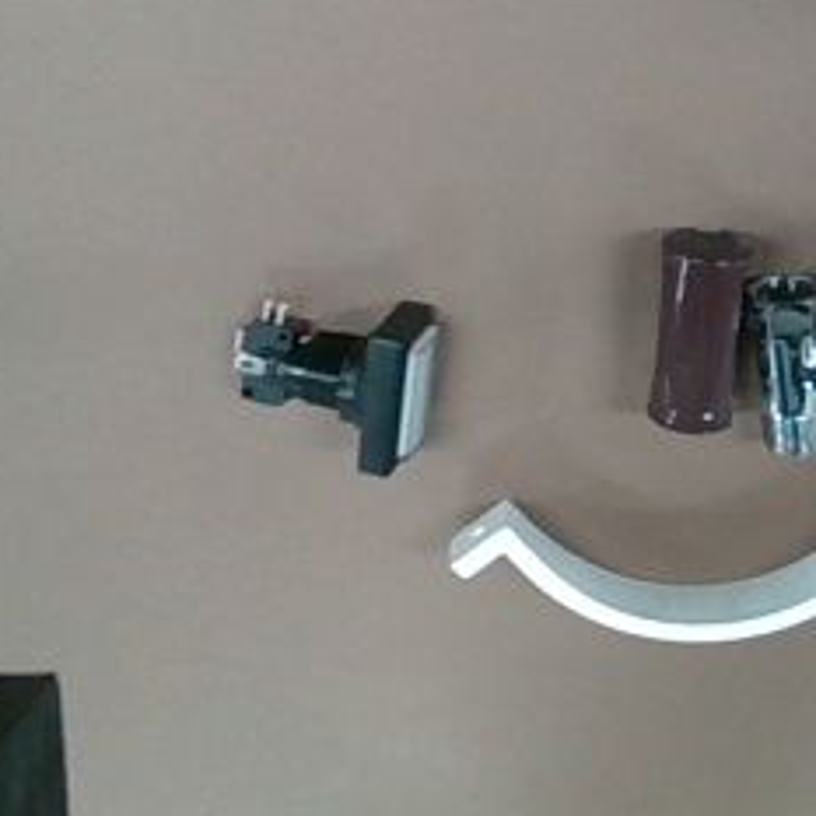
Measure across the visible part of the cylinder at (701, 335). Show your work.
Physical size ≈ 6.5 cm
Endpoints: (692, 433), (711, 231)
Apparent size = √((711 - 692)² + (433 - 231)²) = 203 px
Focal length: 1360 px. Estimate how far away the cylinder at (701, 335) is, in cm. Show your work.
Depth = focal length · physical size / apparent size = 1360 · 6.5 / 203 = 43.5 cm
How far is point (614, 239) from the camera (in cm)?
44.3
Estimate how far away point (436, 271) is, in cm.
45.1
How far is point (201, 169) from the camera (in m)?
0.44
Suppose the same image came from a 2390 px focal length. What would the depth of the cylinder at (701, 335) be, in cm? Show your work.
Depth = focal length · physical size / apparent size = 2390 · 6.5 / 203 = 76.5 cm
